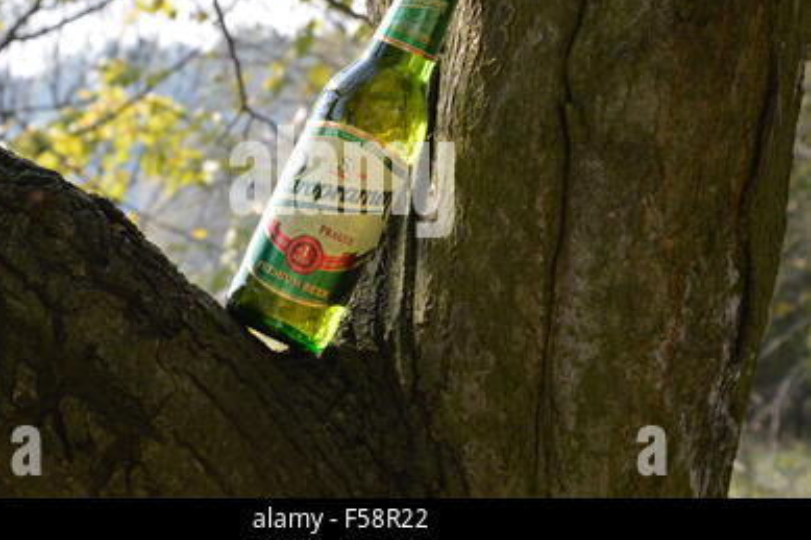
[request] How far back from the lens is the bottle neck at [424, 5]? No need to be exact. Write numbers in words.
[reply] eighty-four centimetres
[request] What size is the bottle label at [326, 215] along its longest edge? No need to be exact. Write numbers in words.
[reply] ten centimetres
[request] How wide is the bottle label at [326, 215] where the fingers would close on it? No need to be exact. Write numbers in words.
[reply] six centimetres
[request] In this picture, how far from the camera is the bottle label at [326, 215]? No need to be exact. Write numbers in words.
[reply] eighty-two centimetres
